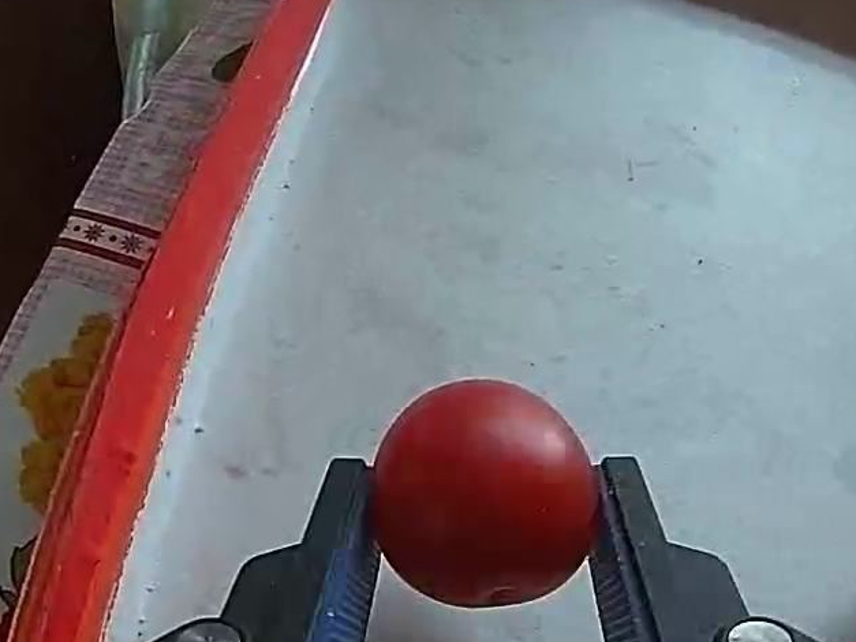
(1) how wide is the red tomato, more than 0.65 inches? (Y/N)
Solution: Y
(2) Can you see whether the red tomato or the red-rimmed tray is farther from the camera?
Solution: the red-rimmed tray
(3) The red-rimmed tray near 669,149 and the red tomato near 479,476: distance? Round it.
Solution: 5 inches
